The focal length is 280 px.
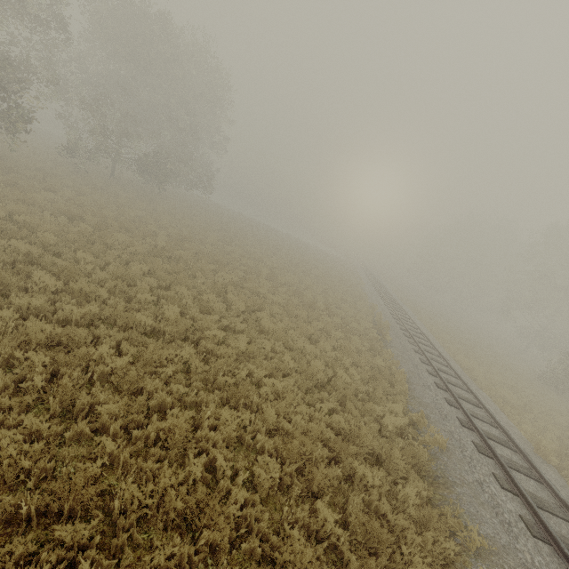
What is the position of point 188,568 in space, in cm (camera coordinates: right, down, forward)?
(-121, 361, 362)

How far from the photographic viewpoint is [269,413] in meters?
6.73

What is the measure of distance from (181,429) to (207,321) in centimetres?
431

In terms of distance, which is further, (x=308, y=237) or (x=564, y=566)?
(x=308, y=237)

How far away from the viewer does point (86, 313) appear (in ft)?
24.6

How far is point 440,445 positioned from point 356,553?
5070mm

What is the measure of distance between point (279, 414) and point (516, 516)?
6069mm

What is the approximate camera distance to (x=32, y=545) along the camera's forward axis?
332 centimetres

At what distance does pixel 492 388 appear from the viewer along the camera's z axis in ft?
51.5

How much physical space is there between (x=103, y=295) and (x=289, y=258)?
70.0 ft

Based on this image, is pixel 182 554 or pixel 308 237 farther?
pixel 308 237

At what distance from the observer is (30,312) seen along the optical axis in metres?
6.86

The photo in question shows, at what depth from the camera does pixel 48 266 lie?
9016 millimetres

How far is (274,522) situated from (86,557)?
9.26 feet

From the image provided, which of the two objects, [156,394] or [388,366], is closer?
[156,394]

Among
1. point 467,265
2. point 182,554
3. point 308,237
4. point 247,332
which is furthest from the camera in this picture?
point 308,237

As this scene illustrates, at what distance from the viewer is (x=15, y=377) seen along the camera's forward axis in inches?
204

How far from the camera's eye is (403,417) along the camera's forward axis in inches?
372

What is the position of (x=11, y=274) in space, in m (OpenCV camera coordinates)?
(-7.17, -0.27, 7.46)

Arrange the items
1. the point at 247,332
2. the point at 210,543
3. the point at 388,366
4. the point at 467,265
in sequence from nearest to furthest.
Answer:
the point at 210,543 → the point at 247,332 → the point at 388,366 → the point at 467,265

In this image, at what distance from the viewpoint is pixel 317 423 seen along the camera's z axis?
761 cm

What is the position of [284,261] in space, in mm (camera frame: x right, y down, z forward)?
(-41, -2069, 25969)
